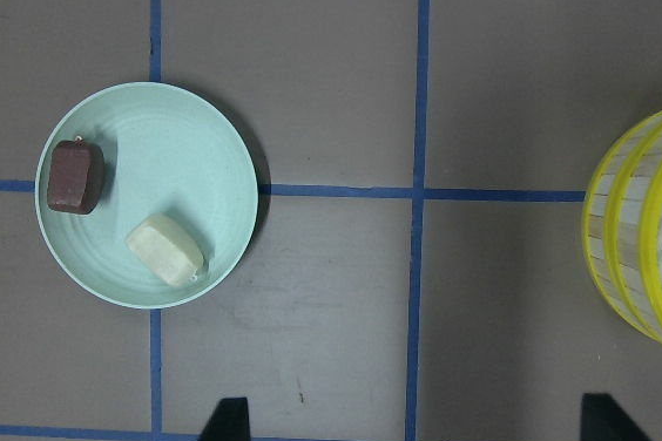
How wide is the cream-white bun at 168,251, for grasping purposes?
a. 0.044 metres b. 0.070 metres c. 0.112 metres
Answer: a. 0.044 metres
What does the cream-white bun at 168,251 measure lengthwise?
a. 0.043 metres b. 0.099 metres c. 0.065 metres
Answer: c. 0.065 metres
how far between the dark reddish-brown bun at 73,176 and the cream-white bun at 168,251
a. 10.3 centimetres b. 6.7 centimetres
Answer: a. 10.3 centimetres
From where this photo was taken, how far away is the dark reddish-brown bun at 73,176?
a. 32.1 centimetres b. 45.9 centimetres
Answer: b. 45.9 centimetres
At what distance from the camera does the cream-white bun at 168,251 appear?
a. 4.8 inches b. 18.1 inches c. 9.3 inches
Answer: b. 18.1 inches
